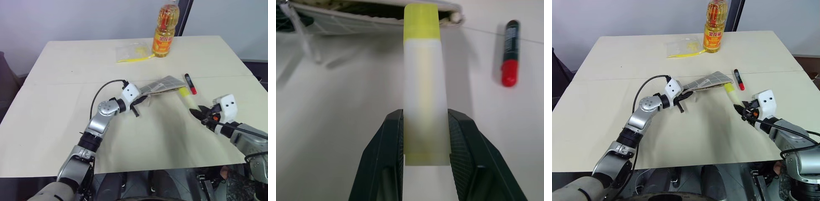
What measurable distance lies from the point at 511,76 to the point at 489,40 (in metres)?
0.083

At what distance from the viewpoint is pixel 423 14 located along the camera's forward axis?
109 mm

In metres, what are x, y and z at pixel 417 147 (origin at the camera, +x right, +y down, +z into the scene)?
(0.005, 0.023, 0.082)

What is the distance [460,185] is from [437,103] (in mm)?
41

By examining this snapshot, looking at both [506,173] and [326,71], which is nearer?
[506,173]

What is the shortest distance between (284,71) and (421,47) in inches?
8.55

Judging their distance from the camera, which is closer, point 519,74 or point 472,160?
point 472,160

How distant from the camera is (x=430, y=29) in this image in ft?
0.348

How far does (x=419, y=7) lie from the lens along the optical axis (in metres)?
0.111

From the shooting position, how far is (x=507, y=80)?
0.201m

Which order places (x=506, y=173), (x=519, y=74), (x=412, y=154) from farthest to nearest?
(x=519, y=74) > (x=412, y=154) > (x=506, y=173)

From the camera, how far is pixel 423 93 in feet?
0.303

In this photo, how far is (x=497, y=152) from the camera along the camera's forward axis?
63 mm

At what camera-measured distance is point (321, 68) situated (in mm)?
226

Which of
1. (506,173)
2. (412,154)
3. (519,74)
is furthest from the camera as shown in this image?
(519,74)

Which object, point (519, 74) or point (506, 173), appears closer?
point (506, 173)

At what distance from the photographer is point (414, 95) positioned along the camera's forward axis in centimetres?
9.2

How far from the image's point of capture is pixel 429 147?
0.270 ft

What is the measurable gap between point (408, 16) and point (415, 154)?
0.289 ft

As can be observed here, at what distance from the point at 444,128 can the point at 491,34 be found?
24.5 cm

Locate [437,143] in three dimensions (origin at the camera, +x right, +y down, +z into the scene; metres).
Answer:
(0.015, 0.022, 0.083)

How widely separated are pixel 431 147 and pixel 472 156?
0.081 feet

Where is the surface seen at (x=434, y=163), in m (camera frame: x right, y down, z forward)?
(0.013, 0.031, 0.081)
